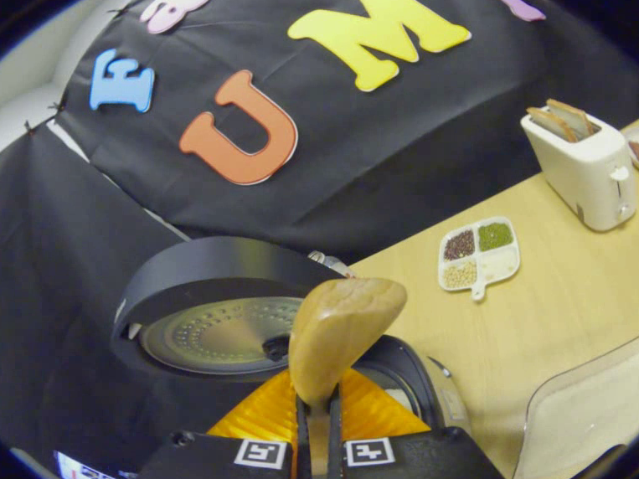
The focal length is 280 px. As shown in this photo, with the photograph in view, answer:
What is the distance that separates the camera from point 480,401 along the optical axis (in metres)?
0.252

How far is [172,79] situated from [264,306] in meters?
0.753

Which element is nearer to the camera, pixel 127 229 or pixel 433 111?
pixel 433 111

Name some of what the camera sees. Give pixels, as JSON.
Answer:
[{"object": "clear rice container", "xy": [595, 410]}, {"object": "white toaster", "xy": [582, 172]}, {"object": "lid", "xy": [218, 314]}]

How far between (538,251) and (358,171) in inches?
18.05

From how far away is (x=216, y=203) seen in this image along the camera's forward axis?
2.343ft

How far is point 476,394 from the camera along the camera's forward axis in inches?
10.41

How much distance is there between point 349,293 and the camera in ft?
0.285

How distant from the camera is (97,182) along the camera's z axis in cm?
58.2

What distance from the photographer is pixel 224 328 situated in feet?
0.677

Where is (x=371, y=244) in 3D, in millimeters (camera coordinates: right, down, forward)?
(149, 17, 759)

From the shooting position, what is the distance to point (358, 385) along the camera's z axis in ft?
0.354

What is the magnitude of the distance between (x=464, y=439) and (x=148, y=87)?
91.1cm

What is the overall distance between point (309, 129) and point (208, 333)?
0.569 metres

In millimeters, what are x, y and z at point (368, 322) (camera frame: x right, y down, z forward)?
(16, 31, 83)

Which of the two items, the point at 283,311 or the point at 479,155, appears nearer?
the point at 283,311

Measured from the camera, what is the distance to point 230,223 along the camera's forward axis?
73.6cm

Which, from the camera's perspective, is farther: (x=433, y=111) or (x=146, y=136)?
(x=146, y=136)
